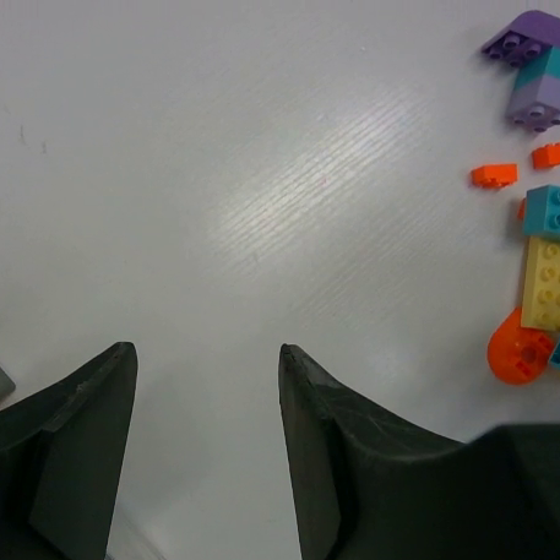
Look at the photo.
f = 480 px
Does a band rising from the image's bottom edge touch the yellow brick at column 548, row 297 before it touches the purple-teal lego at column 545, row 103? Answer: yes
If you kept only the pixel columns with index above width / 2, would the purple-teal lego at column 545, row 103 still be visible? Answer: yes
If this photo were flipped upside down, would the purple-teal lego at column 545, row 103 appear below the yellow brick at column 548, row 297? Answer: yes
